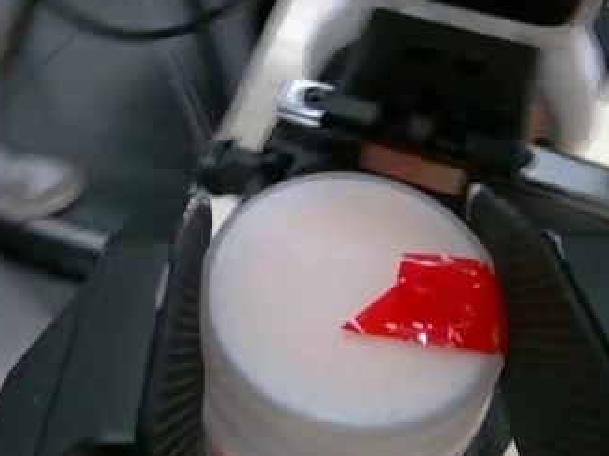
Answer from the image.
Which of the surface at column 338, row 121 and the cap at column 349, row 328 is the camera farther from? I think the surface at column 338, row 121.
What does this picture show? A close view of a round white object with a piece of shiny red tape or film on it, held between dark ribbed gripper jaws, with blurry machinery behind.
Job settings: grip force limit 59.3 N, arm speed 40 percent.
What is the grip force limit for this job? 59.3 N
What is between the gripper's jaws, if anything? A round white object with a red patch
The surface at column 446, row 415 is how far from the cap at column 349, row 328? It's about 1.4 cm.
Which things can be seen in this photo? A round white object, a shiny red patch, dark gripper jaws, blurry metal and black mechanical parts, and a dark cable.
What's the 3D distance the surface at column 338, row 121 to the surface at column 405, row 170? 1.5 cm or so.
